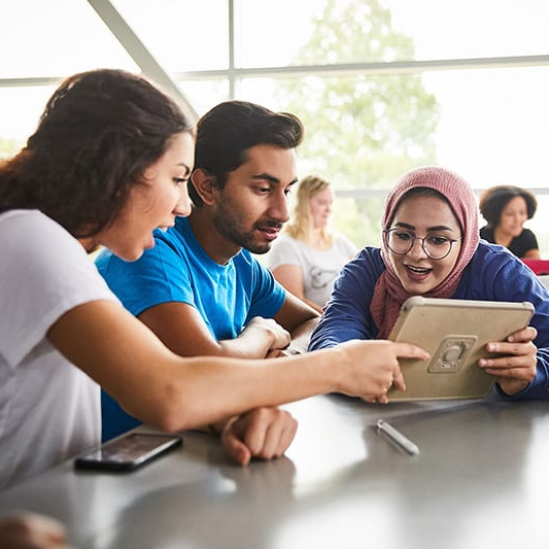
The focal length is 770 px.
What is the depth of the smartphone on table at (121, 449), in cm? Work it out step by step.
Opposite edges: (74, 466), (182, 440)
Physical span ≈ 16.6 cm
Span in pixels = sqrt((182 - 74)^2 + (466 - 440)^2) = 111 px
Depth = focal length * physical span / span in pixels = 770 * 16.6 / 111 = 115.2 cm
